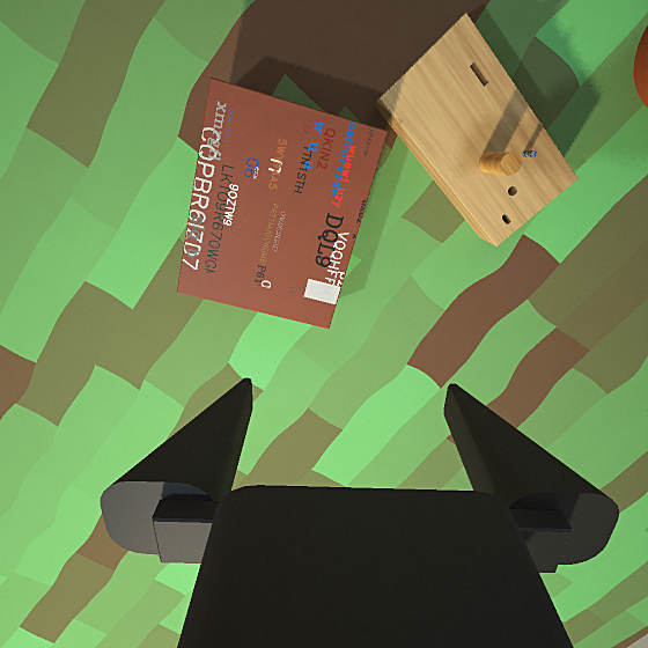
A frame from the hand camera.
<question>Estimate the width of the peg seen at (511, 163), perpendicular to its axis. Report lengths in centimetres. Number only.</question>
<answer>1.4</answer>
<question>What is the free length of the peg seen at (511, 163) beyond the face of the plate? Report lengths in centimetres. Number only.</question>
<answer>4.1</answer>
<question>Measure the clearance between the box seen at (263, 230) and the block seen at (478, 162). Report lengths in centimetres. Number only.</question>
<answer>1.3</answer>
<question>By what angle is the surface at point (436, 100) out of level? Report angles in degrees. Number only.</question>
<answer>0</answer>
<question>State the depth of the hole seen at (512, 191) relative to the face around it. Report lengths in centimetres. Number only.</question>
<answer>1.0</answer>
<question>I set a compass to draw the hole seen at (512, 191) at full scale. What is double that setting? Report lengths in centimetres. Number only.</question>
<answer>0.7</answer>
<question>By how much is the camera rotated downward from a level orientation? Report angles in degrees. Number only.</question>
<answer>68</answer>
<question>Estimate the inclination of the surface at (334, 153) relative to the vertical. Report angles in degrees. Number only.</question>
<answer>90</answer>
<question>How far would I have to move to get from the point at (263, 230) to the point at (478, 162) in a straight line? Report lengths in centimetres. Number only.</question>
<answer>16.9</answer>
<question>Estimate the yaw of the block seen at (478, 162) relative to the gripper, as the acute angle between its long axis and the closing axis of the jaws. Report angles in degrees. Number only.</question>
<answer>45</answer>
